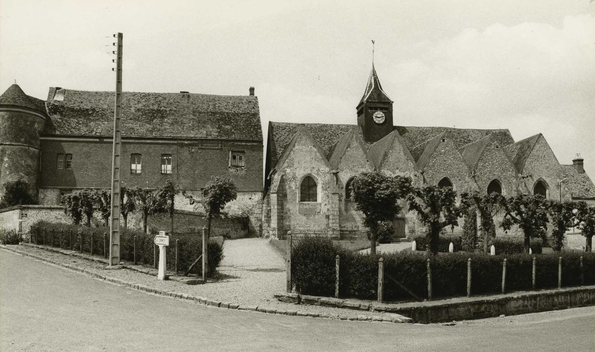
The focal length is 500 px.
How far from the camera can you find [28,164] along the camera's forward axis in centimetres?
3941

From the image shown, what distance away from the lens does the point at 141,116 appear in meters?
44.1

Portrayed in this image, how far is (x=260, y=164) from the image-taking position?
144 feet

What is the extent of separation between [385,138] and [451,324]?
2788 centimetres

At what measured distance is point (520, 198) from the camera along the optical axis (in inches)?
1088

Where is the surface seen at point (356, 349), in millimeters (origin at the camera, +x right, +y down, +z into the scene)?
(1177, 3481, 9992)

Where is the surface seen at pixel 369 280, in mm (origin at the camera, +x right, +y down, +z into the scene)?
(2314, 3362, 15945)

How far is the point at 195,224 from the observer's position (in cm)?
3803

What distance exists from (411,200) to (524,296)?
7.06 meters

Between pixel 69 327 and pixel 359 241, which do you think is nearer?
pixel 69 327

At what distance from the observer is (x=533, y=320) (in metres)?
16.8

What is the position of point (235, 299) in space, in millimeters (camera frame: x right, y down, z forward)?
(-1875, 3728, 15016)

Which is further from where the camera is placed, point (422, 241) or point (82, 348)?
point (422, 241)

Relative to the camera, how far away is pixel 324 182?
37.8m

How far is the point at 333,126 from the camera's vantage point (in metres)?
48.0

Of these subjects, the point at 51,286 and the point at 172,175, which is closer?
the point at 51,286

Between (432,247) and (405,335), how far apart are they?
1087cm

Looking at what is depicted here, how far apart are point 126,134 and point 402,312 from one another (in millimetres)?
33584

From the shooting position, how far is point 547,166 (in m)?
41.8

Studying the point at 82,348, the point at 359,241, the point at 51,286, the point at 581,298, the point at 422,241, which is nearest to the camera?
the point at 82,348

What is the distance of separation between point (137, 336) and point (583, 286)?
19.6 m

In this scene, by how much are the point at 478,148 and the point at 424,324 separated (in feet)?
97.3

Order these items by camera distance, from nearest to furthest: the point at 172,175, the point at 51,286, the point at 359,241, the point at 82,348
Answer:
the point at 82,348
the point at 51,286
the point at 359,241
the point at 172,175
